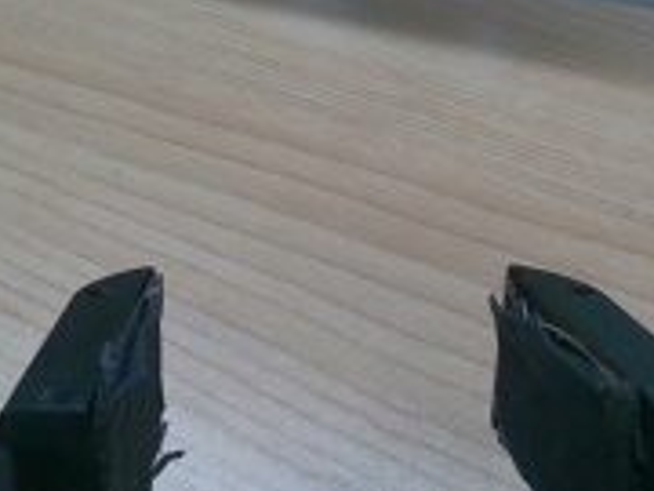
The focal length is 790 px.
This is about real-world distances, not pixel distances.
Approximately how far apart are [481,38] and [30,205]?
0.132m

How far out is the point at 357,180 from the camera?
19.6cm

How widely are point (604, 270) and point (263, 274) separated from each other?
7.3 centimetres

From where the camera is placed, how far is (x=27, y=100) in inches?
9.12

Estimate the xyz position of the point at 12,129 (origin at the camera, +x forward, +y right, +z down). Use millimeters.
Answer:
(224, -91, -34)

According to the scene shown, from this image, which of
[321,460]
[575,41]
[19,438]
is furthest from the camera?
[575,41]

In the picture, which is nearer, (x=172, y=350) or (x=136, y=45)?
(x=172, y=350)

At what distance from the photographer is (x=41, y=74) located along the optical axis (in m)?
0.240

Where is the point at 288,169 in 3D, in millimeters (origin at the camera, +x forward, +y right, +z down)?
(201, -10, -19)

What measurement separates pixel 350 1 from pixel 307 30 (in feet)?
0.061

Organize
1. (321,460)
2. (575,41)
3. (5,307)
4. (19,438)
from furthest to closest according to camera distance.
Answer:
(575,41)
(5,307)
(321,460)
(19,438)

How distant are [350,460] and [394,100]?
0.104m

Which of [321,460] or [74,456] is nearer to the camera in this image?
[74,456]

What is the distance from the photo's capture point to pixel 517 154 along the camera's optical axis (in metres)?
0.197

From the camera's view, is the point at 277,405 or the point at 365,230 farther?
the point at 365,230

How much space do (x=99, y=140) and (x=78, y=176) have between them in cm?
1.4

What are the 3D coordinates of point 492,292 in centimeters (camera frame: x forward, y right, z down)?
(17.0, 3.4, 1.0)

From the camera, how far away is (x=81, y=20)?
0.844ft

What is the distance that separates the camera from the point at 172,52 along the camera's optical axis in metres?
0.239

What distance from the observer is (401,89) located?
8.55 inches

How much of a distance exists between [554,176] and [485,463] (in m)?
0.076

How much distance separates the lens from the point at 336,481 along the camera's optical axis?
145 millimetres

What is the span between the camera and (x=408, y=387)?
157 millimetres
